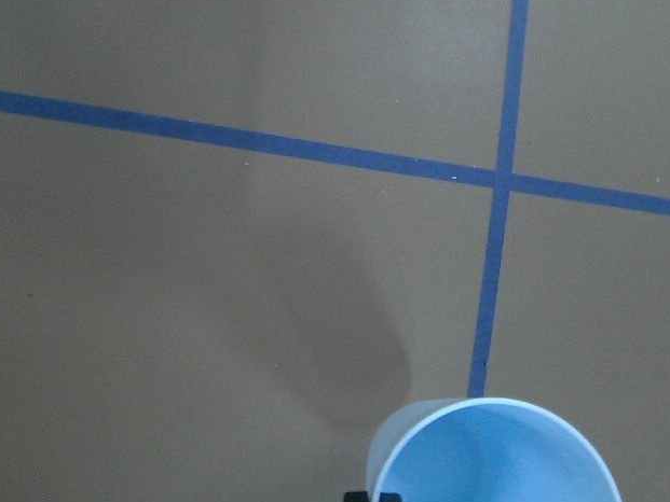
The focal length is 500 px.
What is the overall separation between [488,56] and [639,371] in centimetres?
20.6

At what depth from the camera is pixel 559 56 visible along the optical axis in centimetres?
28.9

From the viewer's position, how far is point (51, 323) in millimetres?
246

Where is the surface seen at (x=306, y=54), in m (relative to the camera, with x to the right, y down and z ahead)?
(-0.015, -0.104, 0.266)

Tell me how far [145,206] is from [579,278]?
24.5 centimetres

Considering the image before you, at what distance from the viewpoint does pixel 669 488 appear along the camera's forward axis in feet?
0.993

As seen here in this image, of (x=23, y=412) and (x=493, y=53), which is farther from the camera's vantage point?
(x=493, y=53)

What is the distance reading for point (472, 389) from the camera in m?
0.282

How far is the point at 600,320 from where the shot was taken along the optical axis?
0.965ft

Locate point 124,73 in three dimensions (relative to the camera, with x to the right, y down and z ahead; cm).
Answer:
(-10.5, -8.9, 25.1)

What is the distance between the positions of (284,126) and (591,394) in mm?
235

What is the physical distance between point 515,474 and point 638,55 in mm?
250

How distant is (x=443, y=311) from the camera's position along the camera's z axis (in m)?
0.279

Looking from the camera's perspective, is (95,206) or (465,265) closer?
(95,206)

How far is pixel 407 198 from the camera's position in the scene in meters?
0.275

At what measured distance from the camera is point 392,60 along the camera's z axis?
273 mm

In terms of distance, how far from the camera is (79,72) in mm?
248

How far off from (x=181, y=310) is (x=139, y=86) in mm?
115

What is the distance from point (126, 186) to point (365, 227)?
124mm

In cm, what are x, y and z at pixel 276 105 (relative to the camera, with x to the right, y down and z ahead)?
(-3.1, -7.7, 26.3)
